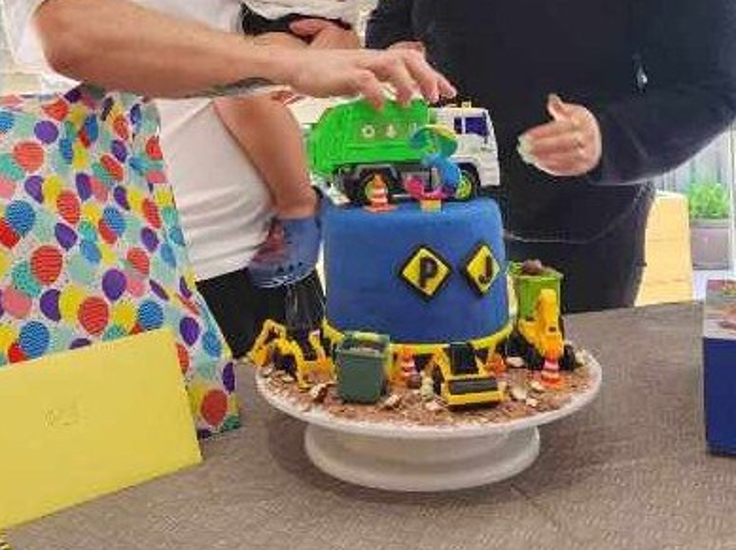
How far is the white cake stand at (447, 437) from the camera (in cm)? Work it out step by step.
Opposite edges: (256, 390), (601, 369)
Real size ≈ 30.1 cm
Size in pixels = √((601 - 256)² + (390 - 369)²) = 346 px
Focal length ≈ 1050 px
Depth = focal length × real size / size in pixels = 1050 × 30.1 / 346 = 91.3 cm
